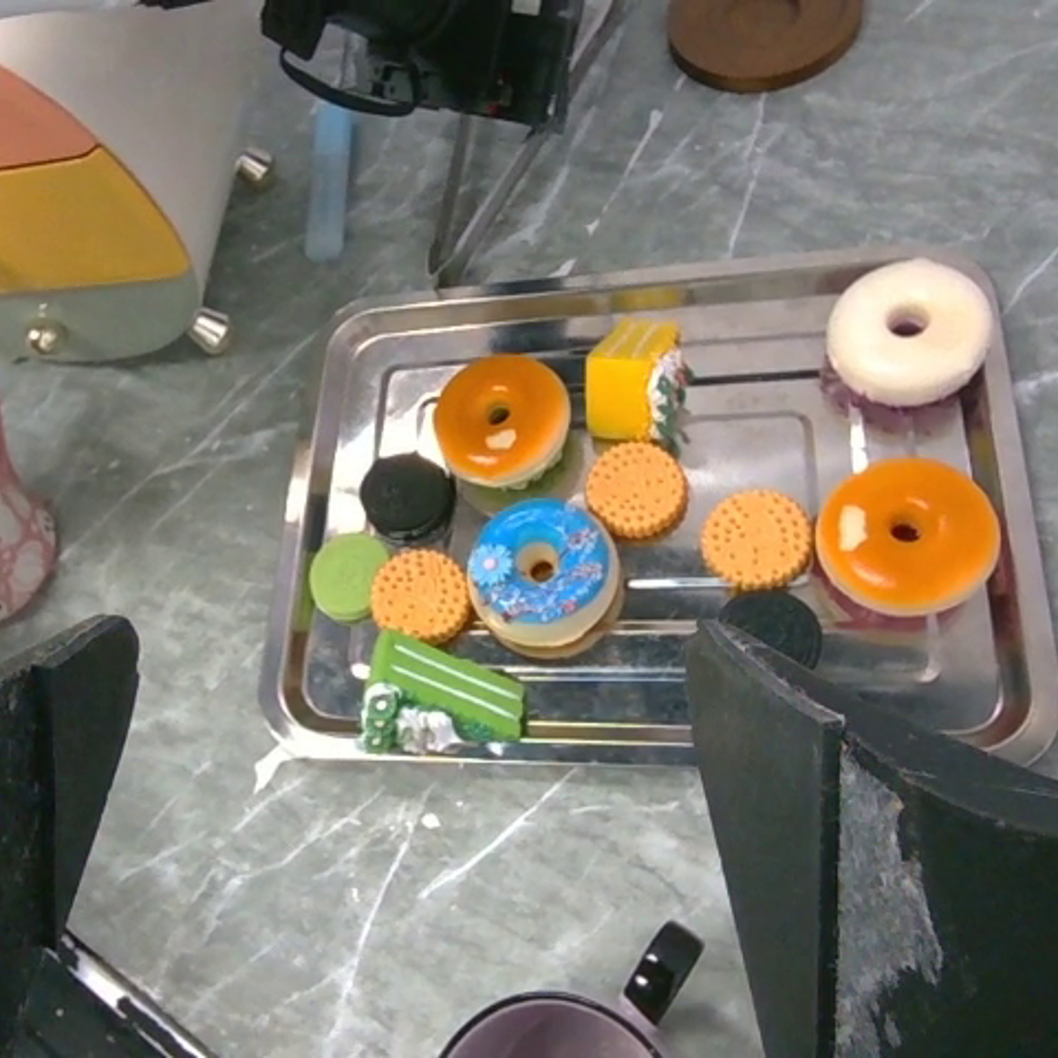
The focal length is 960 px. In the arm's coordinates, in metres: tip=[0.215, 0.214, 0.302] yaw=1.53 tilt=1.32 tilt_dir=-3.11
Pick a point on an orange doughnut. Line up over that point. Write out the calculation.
Orange doughnut: at (911, 519)
Spot straight below the gripper: (618, 855)
Offset right in the image ≈ 0.136 m
Offset up in the image ≈ 0.128 m
Image right, in the arm's axes = (cos(yaw), sin(yaw)) = (cos(1.53), sin(1.53)) = (0.041, 0.999)
Image up, in the arm's axes = (-sin(yaw), cos(yaw)) = (-0.999, 0.041)
Move = offset right × image right + offset up × image up = 0.136 × (0.041, 0.999) + 0.128 × (-0.999, 0.041) = (-0.122, 0.141) m
Target = tip + move = (0.215, 0.214) + (-0.122, 0.141) = (0.093, 0.355) m
Length of the move = √((-0.122)² + 0.141²) = 0.186 m
Lined up to begin with (within 0.02 m)? 0.186 ≥ 0.02, so no
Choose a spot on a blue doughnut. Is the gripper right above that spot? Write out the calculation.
Blue doughnut: at (547, 530)
Spot straight below the gripper: (618, 855)
Offset right in the image ≈ -0.019 m
Offset up in the image ≈ 0.138 m
Image right, in the arm's axes = (cos(yaw), sin(yaw)) = (cos(1.53), sin(1.53)) = (0.041, 0.999)
Image up, in the arm's axes = (-sin(yaw), cos(yaw)) = (-0.999, 0.041)
Move = offset right × image right + offset up × image up = -0.019 × (0.041, 0.999) + 0.138 × (-0.999, 0.041) = (-0.139, -0.013) m
Target = tip + move = (0.215, 0.214) + (-0.139, -0.013) = (0.076, 0.201) m
Length of the move = √((-0.139)² + (-0.013)²) = 0.140 m
Lined up (within 0.02 m)? 0.140 ≥ 0.02, so no
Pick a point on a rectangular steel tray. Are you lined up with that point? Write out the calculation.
Rectangular steel tray: at (968, 671)
Spot straight below the gripper: (618, 855)
Offset right in the image ≈ 0.150 m
Offset up in the image ≈ 0.068 m
Image right, in the arm's axes = (cos(yaw), sin(yaw)) = (cos(1.53), sin(1.53)) = (0.041, 0.999)
Image up, in the arm's axes = (-sin(yaw), cos(yaw)) = (-0.999, 0.041)
Move = offset right × image right + offset up × image up = 0.150 × (0.041, 0.999) + 0.068 × (-0.999, 0.041) = (-0.062, 0.153) m
Target = tip + move = (0.215, 0.214) + (-0.062, 0.153) = (0.153, 0.367) m
Length of the move = √((-0.062)² + 0.153²) = 0.165 m
Lined up (within 0.02 m)? 0.165 ≥ 0.02, so no
